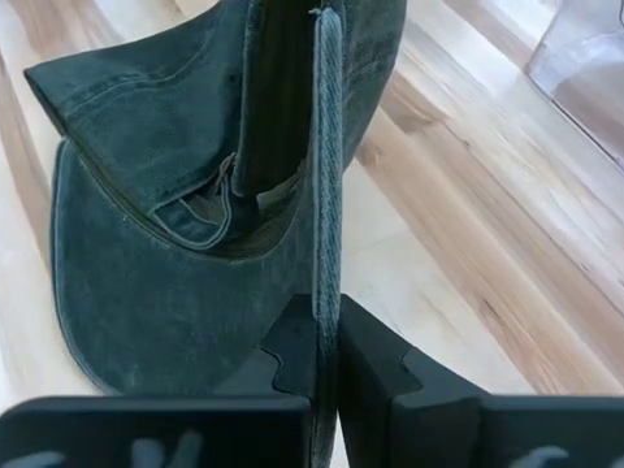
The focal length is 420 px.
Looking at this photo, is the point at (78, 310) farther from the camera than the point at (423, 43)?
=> no
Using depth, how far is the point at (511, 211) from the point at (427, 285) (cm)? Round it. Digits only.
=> 8
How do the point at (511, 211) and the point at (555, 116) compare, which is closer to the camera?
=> point at (511, 211)
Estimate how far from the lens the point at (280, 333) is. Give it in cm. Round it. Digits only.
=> 8
